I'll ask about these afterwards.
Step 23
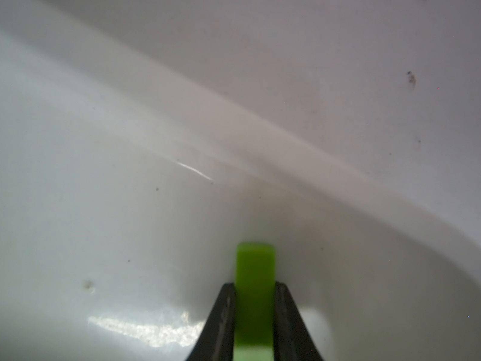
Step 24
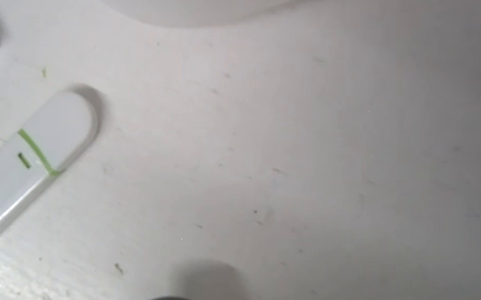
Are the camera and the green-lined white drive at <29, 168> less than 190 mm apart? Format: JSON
{"estimate": true}

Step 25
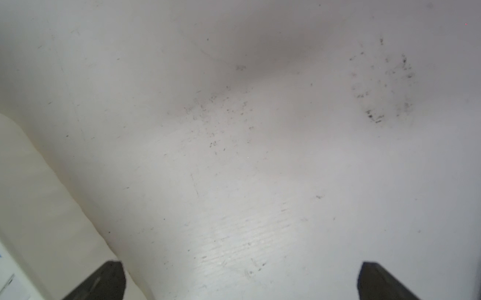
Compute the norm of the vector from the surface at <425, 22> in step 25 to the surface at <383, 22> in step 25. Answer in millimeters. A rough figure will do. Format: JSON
{"estimate_mm": 23}

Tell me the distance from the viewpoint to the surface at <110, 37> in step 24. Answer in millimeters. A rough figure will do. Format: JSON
{"estimate_mm": 106}

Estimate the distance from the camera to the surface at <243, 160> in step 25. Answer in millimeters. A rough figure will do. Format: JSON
{"estimate_mm": 170}

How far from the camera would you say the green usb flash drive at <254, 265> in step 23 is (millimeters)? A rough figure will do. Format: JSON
{"estimate_mm": 87}

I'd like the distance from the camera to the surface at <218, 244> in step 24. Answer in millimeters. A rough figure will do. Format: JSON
{"estimate_mm": 106}

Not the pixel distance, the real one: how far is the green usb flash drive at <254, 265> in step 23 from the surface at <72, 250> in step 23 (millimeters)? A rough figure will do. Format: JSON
{"estimate_mm": 79}

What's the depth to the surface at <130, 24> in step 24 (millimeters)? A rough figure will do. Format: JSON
{"estimate_mm": 107}

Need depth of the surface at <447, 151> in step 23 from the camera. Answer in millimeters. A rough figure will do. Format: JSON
{"estimate_mm": 101}

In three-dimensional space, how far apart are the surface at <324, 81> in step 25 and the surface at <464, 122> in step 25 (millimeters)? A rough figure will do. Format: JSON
{"estimate_mm": 85}

